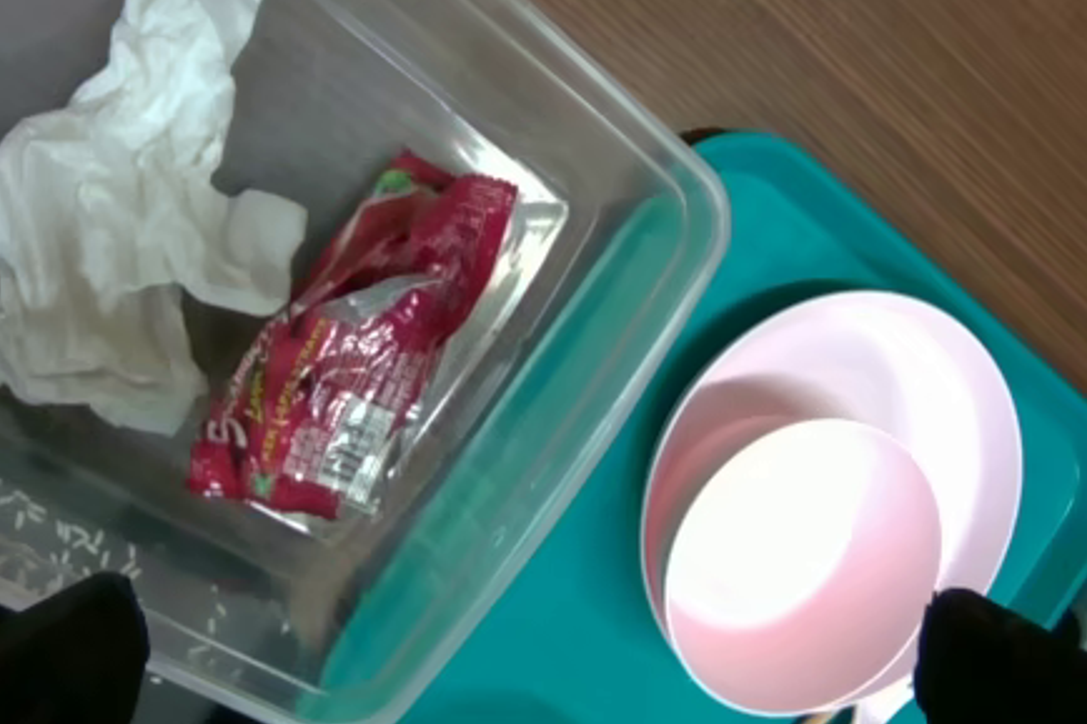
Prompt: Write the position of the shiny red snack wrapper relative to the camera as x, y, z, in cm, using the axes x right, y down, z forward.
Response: -7.3, 3.4, 25.4

